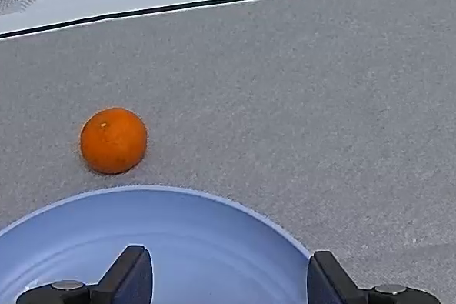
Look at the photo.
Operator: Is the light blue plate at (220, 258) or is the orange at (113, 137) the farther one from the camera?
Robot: the orange
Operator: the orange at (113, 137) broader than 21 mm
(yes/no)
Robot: yes
